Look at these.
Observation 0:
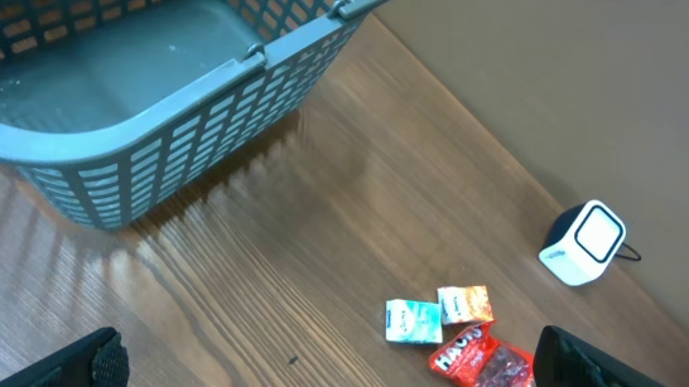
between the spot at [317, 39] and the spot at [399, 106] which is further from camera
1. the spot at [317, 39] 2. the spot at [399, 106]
2

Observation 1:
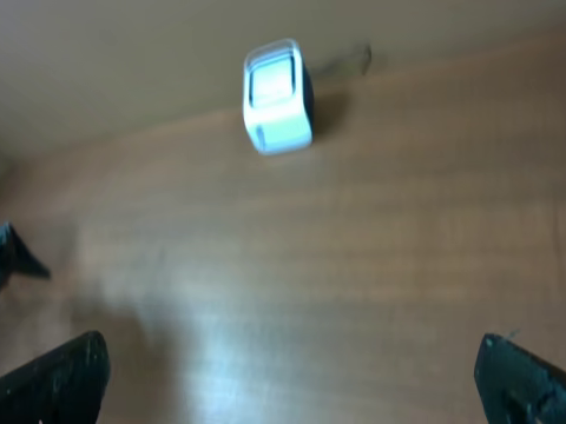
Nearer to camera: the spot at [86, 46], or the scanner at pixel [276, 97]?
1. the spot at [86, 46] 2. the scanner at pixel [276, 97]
2

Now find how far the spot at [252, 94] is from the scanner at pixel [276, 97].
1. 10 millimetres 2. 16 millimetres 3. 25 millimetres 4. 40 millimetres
4

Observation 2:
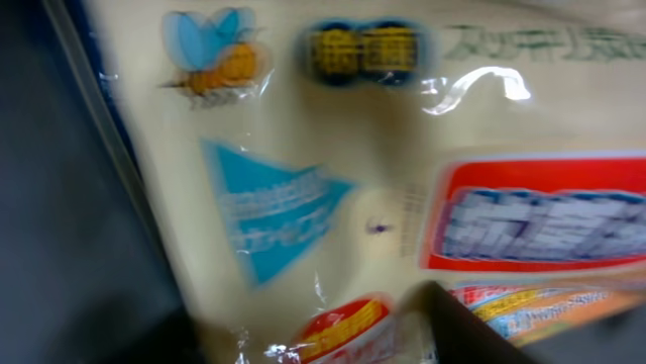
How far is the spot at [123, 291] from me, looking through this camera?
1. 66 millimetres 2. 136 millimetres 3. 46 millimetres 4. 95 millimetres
4

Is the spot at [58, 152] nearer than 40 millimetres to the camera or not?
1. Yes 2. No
2

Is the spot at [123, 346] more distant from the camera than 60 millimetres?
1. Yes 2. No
1

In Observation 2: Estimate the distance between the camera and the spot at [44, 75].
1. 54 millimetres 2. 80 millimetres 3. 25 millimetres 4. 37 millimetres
2

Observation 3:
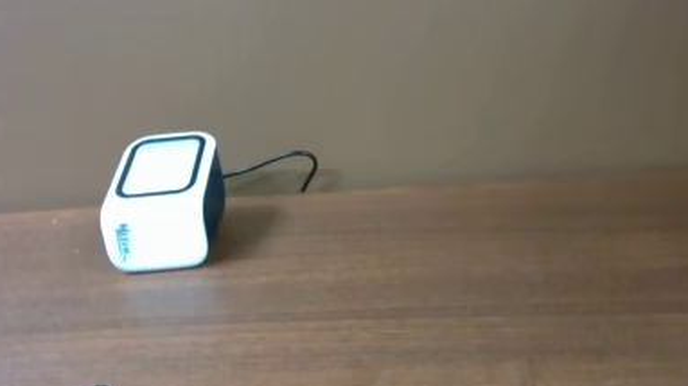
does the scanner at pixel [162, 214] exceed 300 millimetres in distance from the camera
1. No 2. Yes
2

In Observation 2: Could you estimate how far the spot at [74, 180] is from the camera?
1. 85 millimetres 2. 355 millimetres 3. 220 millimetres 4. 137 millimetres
1

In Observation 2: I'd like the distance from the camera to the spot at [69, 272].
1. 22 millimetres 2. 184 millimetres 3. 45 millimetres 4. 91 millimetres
4

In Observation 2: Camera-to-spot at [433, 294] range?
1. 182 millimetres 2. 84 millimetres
2

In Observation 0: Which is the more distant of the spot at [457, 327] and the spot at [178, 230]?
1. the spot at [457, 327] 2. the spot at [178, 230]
1

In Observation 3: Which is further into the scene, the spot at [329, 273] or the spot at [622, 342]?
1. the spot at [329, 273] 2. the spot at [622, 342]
1

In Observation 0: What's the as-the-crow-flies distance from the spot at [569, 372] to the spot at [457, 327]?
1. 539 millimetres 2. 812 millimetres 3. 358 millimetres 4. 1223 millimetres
1

